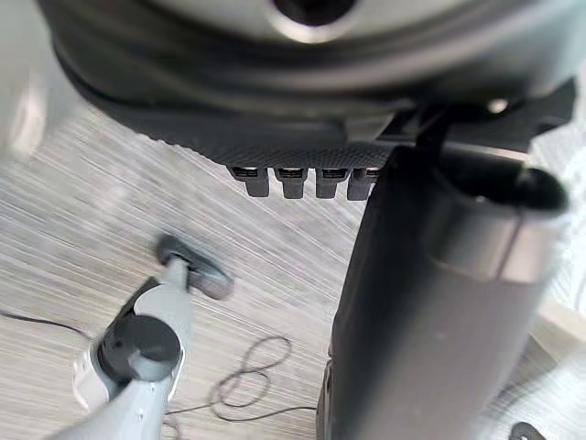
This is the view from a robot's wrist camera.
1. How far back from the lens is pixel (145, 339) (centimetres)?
It's about 39.9 cm away.
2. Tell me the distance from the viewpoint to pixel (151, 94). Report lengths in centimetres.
Pixel (151, 94) sits about 4.8 cm away.
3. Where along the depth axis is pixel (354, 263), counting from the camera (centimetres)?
Its depth is about 7.0 cm.
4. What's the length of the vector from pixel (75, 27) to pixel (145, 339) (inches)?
About 17.8 in, straight-line.
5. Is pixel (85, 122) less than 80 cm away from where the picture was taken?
yes
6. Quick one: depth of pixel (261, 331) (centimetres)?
I'd say 81.4 cm.
